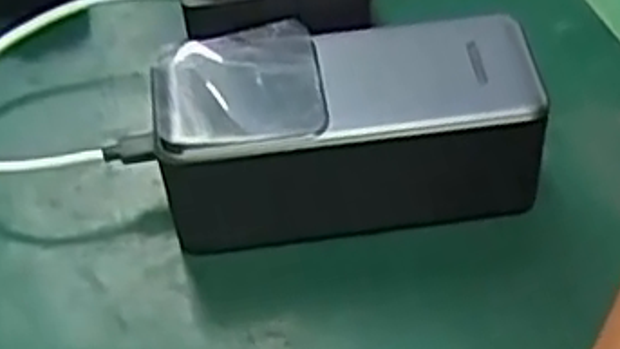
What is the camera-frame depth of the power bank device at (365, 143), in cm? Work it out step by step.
Opposite edges: (152, 150), (548, 98)
Real span across the view: about 14.0 cm
Apparent span = sqrt((548 - 152)^2 + (150 - 98)^2) = 399 px
Focal length: about 1050 px
Depth = focal length * real span / apparent span = 1050 * 14.0 / 399 = 36.8 cm
